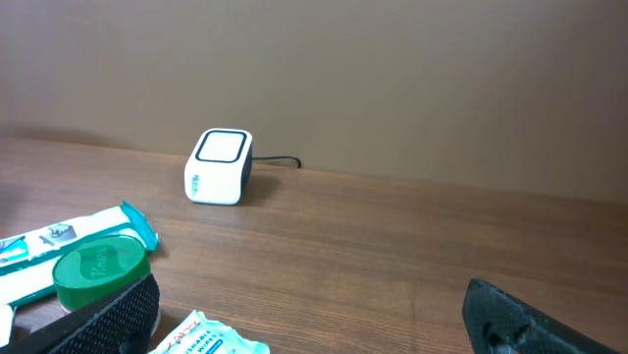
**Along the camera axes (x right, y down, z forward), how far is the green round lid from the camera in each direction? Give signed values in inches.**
(-6.5, 2.8, 9.9)

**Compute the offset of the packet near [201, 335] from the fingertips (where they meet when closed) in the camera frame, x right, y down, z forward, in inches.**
(-3.4, 3.5, 6.0)

